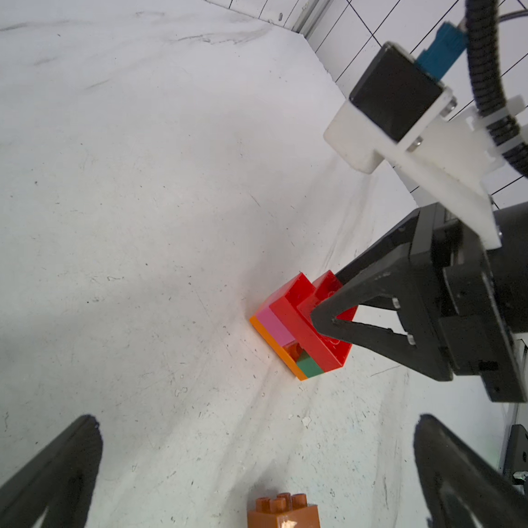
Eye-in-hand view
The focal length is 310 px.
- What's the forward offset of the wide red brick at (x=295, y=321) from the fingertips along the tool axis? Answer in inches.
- 4.5 inches.
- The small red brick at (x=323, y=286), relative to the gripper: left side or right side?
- Right.
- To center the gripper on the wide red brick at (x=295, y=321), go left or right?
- Right.
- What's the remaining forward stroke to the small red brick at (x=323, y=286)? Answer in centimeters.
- 12.0 centimeters.
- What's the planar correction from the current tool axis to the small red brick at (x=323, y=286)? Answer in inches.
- 1.9 inches to the right; 1.1 inches down.
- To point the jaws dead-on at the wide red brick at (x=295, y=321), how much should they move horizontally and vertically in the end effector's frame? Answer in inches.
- 1.1 inches to the right; 2.0 inches down.
